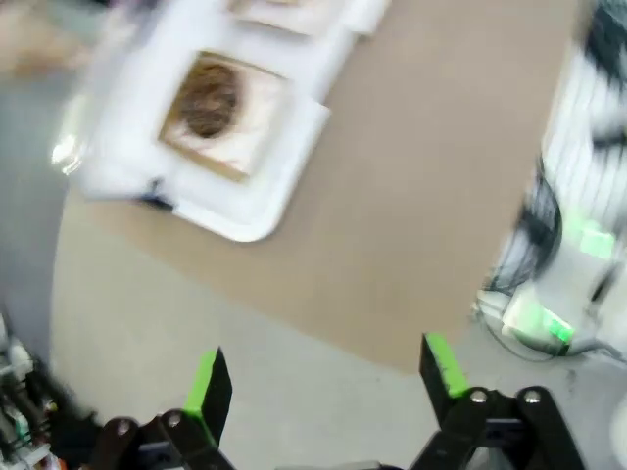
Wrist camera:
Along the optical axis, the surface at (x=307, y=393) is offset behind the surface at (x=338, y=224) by 97 cm.
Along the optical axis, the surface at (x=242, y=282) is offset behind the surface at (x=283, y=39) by 6 cm.
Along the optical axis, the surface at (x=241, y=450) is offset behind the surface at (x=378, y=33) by 114 cm.
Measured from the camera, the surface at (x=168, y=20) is 41 cm away.
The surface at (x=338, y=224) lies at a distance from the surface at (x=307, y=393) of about 117 cm.
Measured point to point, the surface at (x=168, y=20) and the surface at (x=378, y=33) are 30 cm apart.
